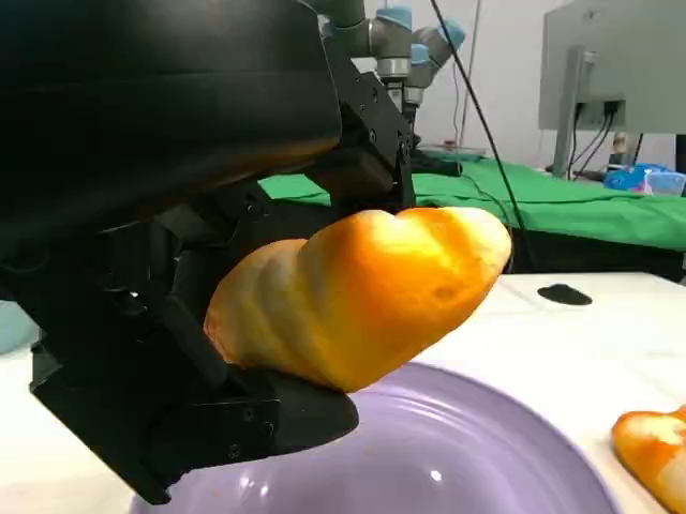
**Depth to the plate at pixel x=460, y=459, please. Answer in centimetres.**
approx. 22.6 centimetres

